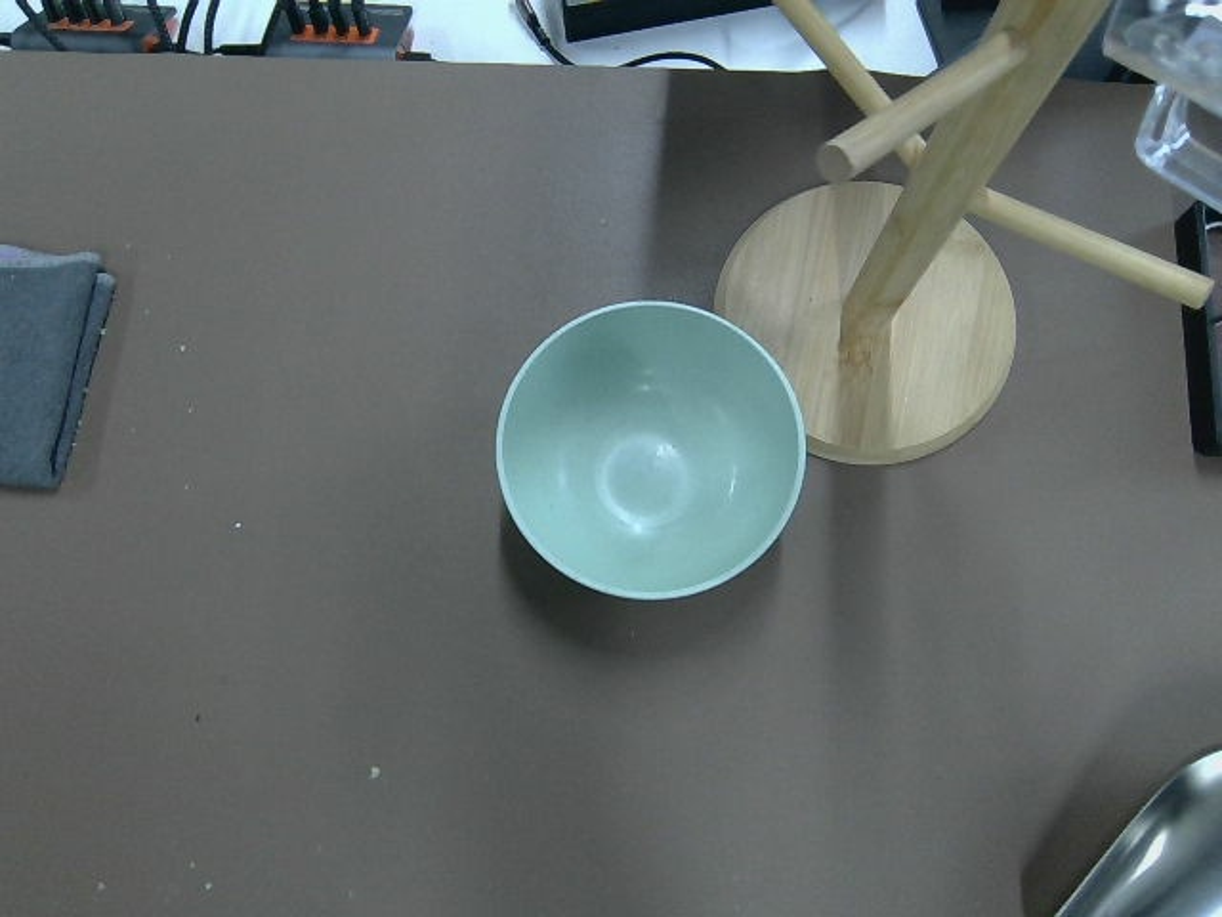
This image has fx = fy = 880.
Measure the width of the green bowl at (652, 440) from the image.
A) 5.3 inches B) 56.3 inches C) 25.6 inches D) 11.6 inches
A
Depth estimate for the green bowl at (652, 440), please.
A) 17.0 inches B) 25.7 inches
A
